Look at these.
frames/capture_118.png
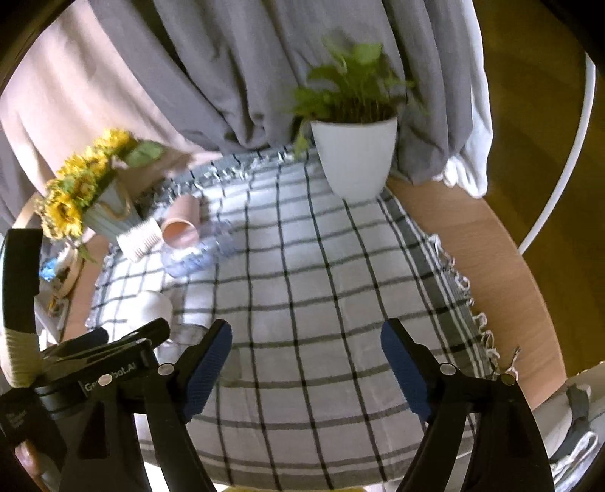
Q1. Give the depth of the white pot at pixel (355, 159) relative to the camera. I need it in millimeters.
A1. 325

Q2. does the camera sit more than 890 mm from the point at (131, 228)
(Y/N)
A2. N.

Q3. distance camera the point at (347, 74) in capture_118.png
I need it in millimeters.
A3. 248

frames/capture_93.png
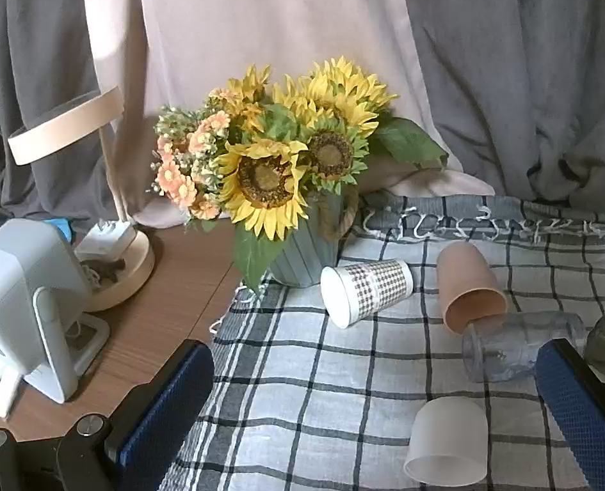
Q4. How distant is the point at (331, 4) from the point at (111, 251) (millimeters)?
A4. 438

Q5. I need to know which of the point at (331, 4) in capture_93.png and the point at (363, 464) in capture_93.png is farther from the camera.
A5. point at (331, 4) in capture_93.png

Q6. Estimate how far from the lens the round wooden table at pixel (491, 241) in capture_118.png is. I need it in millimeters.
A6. 299

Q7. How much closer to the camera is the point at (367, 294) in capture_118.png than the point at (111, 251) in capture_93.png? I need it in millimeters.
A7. 218

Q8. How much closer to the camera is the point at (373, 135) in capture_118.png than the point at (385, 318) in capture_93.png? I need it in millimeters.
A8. 97

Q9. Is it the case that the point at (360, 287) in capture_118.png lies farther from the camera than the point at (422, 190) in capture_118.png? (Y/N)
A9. N.

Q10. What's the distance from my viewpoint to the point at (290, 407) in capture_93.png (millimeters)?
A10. 322

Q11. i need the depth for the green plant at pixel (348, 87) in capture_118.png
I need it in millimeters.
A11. 263

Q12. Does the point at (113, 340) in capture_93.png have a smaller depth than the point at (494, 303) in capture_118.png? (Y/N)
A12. N.

